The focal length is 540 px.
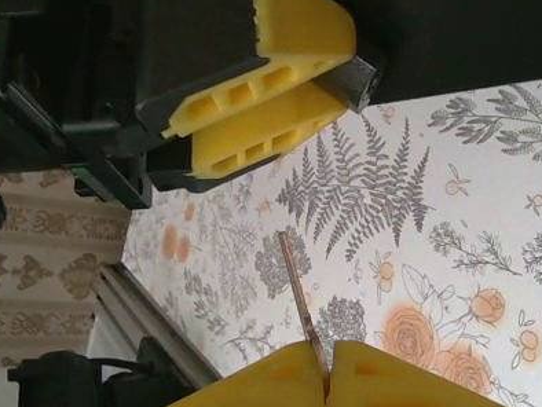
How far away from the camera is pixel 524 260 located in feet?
0.808

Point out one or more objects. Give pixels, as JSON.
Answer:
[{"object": "key", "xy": [299, 296]}]

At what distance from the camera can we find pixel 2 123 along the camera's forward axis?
0.140 meters

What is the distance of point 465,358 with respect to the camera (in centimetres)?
26.9

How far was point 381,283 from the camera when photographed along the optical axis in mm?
325

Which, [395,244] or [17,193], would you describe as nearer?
[395,244]

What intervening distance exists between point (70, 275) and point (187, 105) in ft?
2.276

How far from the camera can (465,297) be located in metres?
0.272

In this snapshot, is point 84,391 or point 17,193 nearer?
point 84,391

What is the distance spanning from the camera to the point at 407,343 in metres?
0.302

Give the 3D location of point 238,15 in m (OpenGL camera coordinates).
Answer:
(-0.009, 0.053, -0.150)

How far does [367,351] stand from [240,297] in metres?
0.383

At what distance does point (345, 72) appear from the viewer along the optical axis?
0.173 metres

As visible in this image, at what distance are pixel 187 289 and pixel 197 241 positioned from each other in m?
0.050

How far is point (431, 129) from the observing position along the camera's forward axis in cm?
30.5

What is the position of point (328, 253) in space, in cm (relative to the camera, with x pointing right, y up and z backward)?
(4.0, -3.4, -37.2)

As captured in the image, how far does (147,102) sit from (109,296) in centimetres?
65.8

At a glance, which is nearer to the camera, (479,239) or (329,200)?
(479,239)
